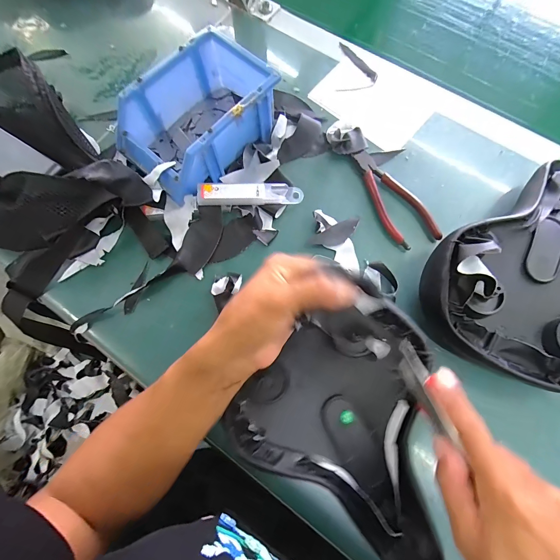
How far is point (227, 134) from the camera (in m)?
0.320
